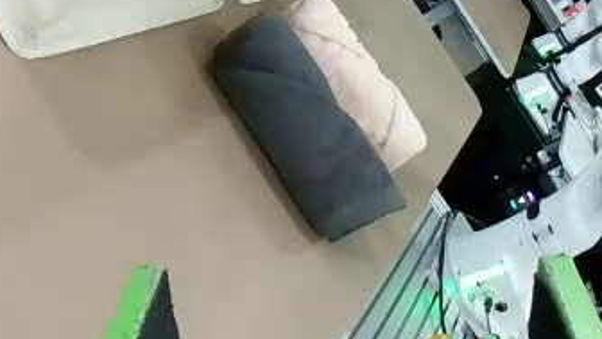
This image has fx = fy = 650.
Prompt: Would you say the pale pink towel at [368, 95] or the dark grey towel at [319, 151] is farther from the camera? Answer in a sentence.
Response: Of the pale pink towel at [368, 95] and the dark grey towel at [319, 151], the one sitting further away is the pale pink towel.

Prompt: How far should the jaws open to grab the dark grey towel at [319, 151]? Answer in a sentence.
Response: Width-wise, the dark grey towel at [319, 151] comes in at 7.7 cm.

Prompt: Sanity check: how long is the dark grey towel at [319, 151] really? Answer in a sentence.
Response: Based on the photo, the length of the dark grey towel at [319, 151] is estimated at 20.4 cm.

